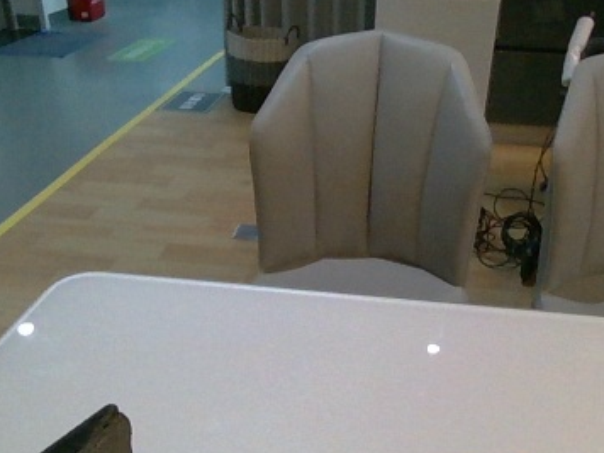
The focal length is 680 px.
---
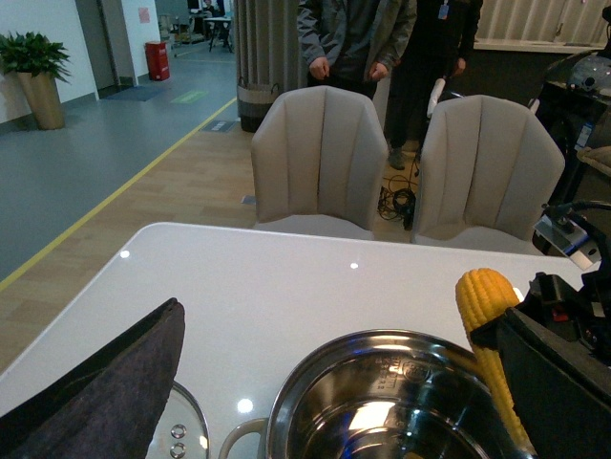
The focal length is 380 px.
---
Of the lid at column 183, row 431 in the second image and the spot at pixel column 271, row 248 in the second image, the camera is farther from the spot at pixel column 271, row 248 in the second image.
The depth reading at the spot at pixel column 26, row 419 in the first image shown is 63.2 cm.
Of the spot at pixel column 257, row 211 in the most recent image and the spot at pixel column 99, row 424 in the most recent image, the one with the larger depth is the spot at pixel column 257, row 211 in the most recent image.
